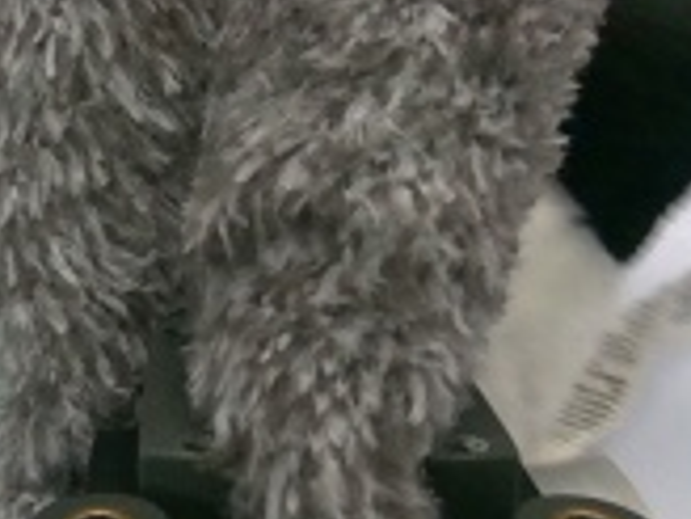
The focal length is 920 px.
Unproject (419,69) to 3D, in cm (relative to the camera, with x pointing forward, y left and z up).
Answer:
(8.4, -0.6, 1.7)

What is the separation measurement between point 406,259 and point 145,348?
0.03 metres

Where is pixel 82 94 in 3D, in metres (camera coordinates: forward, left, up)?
(0.094, 0.028, 0.017)

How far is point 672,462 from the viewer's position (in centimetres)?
22.3

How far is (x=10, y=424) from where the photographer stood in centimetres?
9.8

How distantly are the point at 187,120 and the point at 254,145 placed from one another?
15 millimetres

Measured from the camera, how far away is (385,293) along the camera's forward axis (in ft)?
0.26

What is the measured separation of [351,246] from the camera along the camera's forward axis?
8.0 cm

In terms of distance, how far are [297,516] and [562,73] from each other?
0.154 ft

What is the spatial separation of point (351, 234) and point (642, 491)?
0.541 feet

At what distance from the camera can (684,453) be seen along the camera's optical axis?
0.734 ft

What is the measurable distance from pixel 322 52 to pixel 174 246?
0.03 metres

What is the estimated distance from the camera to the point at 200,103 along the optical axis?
0.315 ft

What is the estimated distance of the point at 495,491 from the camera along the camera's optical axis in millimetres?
79

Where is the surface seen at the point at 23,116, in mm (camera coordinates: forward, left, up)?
(94, 34, 15)

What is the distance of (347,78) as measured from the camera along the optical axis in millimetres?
85

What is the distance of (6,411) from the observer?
0.10 m

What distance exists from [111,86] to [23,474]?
0.141 ft
